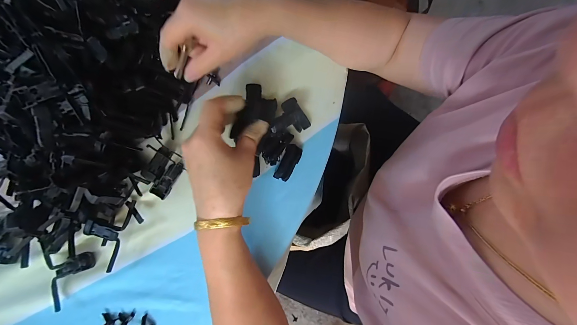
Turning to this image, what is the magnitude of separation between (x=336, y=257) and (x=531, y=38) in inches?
21.35

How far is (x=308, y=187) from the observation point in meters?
0.320

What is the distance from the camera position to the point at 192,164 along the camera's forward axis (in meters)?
0.221

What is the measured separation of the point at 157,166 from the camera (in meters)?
0.313

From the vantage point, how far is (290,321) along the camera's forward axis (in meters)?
1.029

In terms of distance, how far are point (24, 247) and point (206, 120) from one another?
0.291 metres

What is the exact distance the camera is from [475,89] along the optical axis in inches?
9.54

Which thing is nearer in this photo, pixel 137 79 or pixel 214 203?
pixel 214 203

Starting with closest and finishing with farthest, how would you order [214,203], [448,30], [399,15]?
[214,203] < [448,30] < [399,15]

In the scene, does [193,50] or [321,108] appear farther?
[321,108]

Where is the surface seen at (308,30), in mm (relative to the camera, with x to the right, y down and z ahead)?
(23, -150, 287)

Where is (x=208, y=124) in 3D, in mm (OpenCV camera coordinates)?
(-71, -34, 226)

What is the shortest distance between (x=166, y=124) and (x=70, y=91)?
102 mm

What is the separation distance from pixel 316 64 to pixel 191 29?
171 millimetres

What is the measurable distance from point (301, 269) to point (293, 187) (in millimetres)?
379

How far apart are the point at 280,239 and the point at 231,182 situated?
12.1 centimetres

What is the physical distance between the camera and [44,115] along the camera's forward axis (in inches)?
10.53

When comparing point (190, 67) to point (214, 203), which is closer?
point (214, 203)

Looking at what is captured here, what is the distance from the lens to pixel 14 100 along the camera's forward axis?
0.266 m

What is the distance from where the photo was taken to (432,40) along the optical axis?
290 millimetres

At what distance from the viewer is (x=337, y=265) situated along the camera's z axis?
61.1 centimetres

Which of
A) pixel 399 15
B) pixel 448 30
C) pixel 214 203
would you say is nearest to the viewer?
pixel 214 203

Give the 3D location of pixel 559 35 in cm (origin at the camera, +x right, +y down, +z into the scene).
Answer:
(20.1, -9.4, 18.6)
